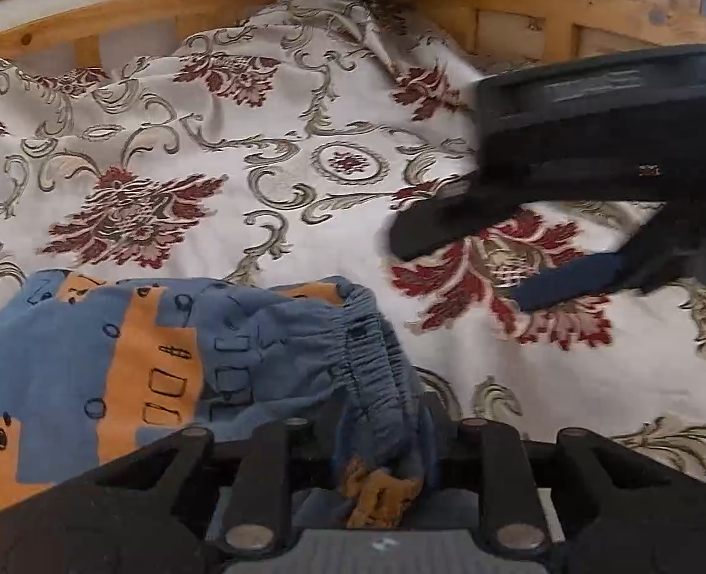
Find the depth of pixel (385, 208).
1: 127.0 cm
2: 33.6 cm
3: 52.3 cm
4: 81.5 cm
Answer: 2
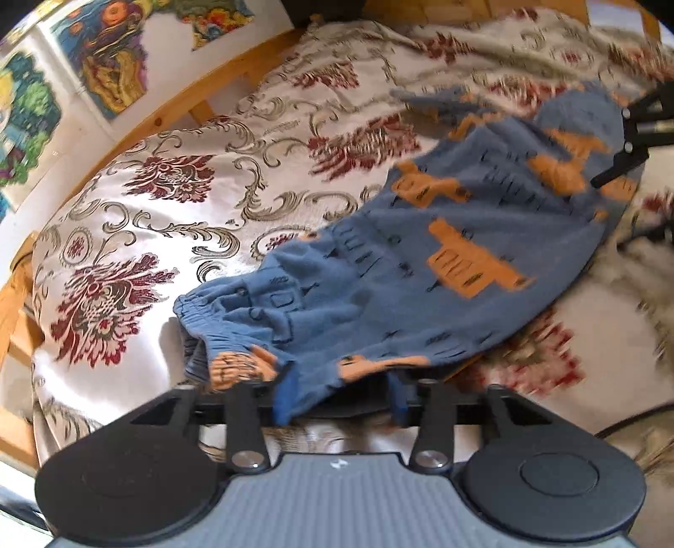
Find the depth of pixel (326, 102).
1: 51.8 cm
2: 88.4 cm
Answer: 1
